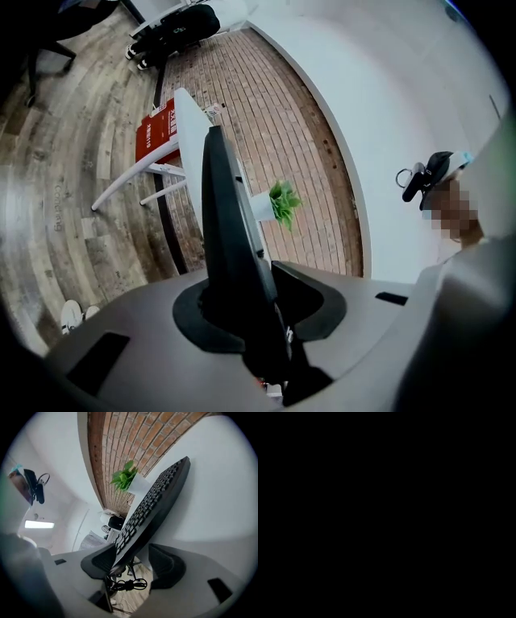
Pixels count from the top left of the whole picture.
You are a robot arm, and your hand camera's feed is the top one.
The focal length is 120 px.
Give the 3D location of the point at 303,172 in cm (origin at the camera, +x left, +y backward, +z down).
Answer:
(-30.7, -76.3, -20.2)

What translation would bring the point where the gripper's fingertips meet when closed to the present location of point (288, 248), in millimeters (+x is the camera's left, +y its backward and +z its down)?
(-198, -658, 252)

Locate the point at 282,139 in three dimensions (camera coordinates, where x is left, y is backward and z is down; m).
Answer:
(-0.175, -0.775, -0.447)

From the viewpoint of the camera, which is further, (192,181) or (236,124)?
(236,124)

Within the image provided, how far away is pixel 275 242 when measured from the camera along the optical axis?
77.4 cm

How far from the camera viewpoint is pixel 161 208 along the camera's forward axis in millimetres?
817

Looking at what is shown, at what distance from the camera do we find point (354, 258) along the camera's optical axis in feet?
2.375

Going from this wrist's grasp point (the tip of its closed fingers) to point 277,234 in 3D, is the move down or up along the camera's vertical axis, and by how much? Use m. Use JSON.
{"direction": "down", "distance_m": 0.156}

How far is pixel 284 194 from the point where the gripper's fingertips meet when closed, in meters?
0.301

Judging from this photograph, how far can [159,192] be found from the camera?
0.638 m

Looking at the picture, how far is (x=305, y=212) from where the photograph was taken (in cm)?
76.1

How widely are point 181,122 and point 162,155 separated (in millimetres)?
182

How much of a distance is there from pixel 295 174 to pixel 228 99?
831 mm

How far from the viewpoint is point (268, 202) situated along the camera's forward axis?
38.0 centimetres

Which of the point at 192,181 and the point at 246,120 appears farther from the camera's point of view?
the point at 246,120

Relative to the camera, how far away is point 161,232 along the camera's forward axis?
30.31 inches

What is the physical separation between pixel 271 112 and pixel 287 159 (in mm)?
400

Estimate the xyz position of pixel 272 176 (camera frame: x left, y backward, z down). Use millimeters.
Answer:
(-97, -779, -178)

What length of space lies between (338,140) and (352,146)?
4.14 inches

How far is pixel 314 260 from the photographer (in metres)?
0.754

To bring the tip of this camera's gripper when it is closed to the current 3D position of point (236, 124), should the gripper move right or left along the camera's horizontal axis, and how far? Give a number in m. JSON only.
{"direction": "left", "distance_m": 0.161}

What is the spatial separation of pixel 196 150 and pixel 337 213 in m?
0.876

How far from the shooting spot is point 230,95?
0.807m

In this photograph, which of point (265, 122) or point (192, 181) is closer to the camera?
point (192, 181)

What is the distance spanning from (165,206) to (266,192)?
2.823 feet
